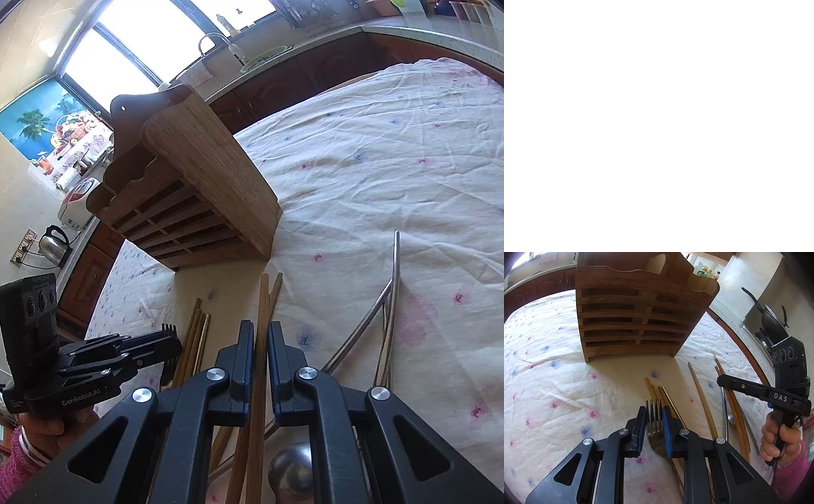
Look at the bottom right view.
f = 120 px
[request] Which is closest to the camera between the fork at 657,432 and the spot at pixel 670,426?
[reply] The spot at pixel 670,426
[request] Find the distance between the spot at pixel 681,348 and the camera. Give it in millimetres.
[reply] 217 millimetres
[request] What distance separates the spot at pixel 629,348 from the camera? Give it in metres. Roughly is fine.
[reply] 0.15 metres
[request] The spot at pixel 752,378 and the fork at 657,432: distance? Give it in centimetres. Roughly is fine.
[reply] 35 centimetres
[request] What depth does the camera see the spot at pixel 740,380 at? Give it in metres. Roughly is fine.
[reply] 0.13 metres
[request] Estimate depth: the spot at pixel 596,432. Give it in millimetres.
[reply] 101 millimetres
